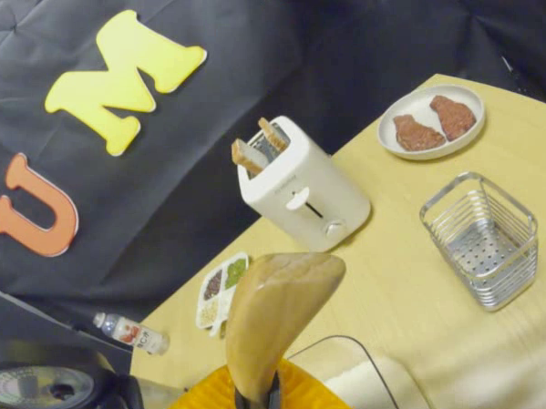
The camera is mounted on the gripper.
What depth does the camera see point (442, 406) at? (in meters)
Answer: It's 0.174 meters away.
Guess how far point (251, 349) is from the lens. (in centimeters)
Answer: Roughly 8.9 centimeters.
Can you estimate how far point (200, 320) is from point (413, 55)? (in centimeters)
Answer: Somewhere around 91.5 centimeters.
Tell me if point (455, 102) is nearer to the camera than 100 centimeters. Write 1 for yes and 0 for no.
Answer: 1
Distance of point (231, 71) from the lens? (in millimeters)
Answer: The depth is 614 millimeters.
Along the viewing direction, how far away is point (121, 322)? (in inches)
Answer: 20.7 inches, roughly.
